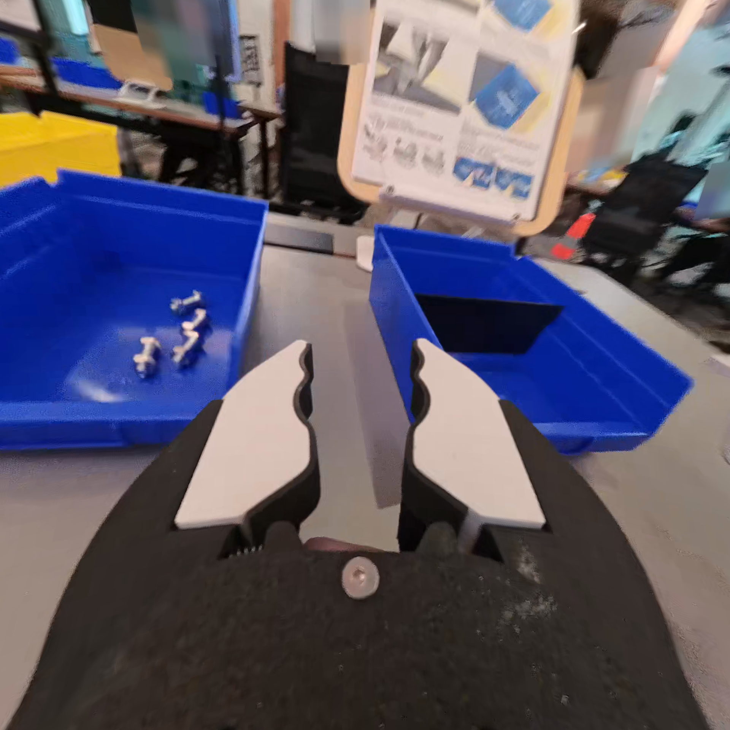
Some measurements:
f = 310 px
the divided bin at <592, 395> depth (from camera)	31 cm
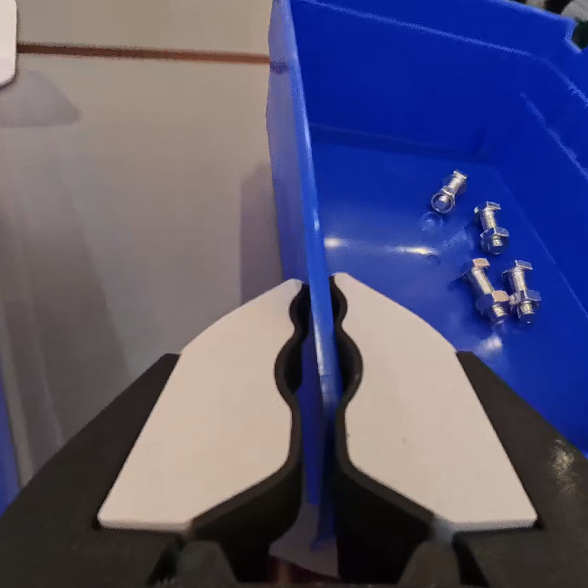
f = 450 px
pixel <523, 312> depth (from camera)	24 cm
